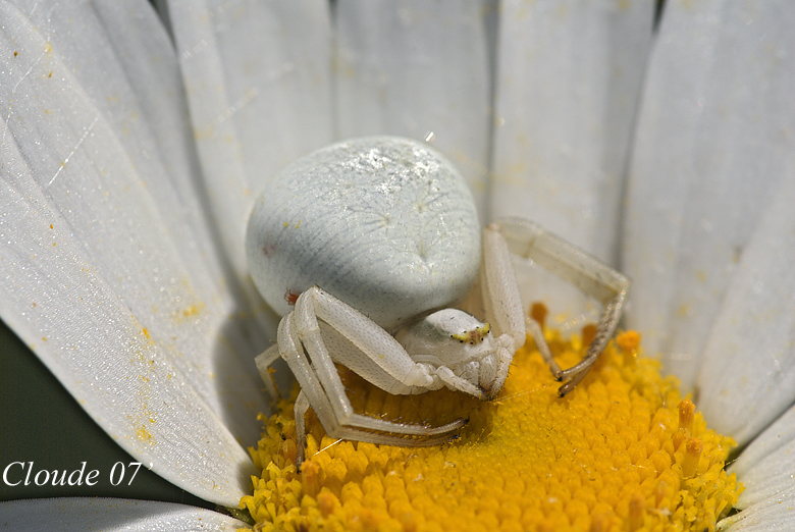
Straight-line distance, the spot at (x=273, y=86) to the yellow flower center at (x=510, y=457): 1.6 cm.
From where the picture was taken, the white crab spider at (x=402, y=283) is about 2.5 cm away.
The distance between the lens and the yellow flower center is 2.6 cm.
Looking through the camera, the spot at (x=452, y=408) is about 2.7 cm away.
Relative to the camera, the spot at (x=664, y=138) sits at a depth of 3.5 cm.
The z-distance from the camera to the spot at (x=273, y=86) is 3.5 cm.
